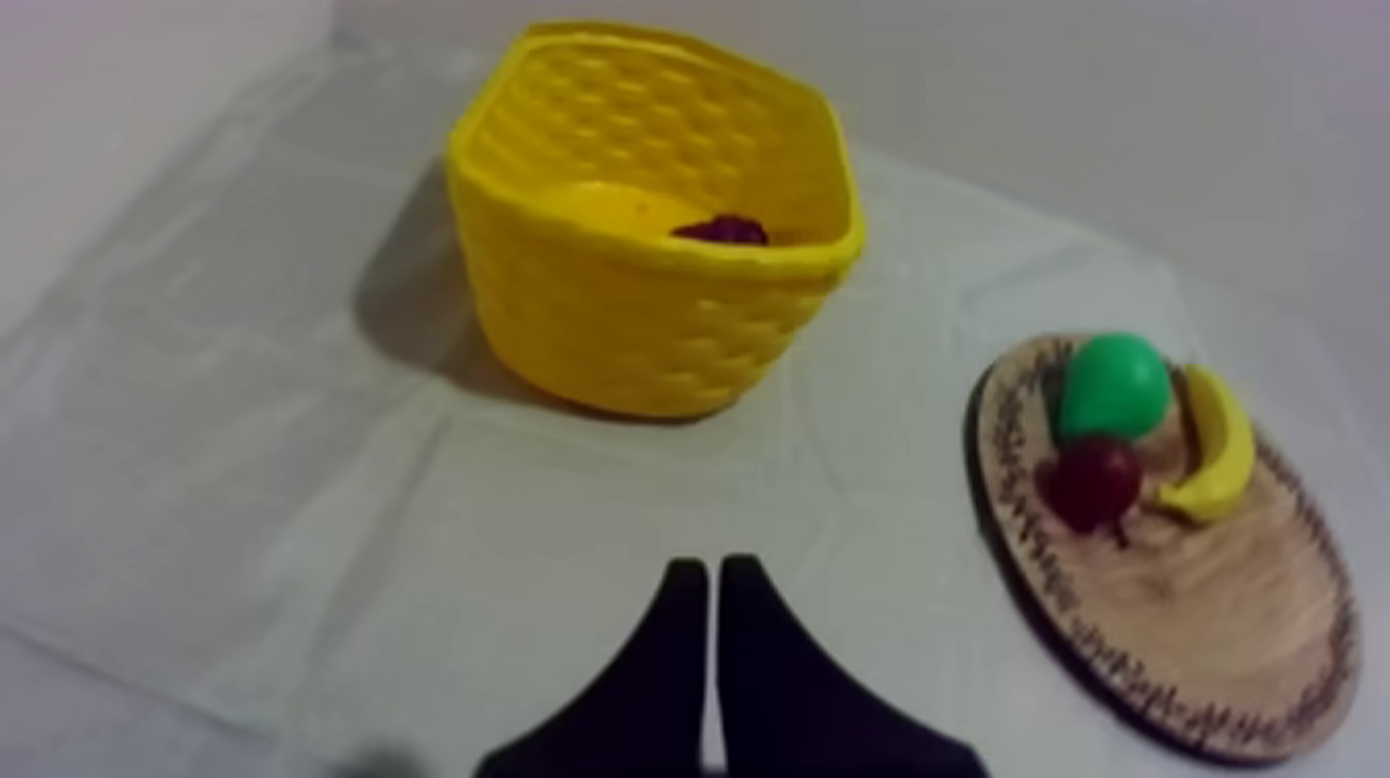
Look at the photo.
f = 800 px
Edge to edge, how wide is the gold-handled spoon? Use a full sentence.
No gold-handled spoon in view, so I can't say.
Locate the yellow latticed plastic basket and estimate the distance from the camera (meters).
column 621, row 311, 0.33 m
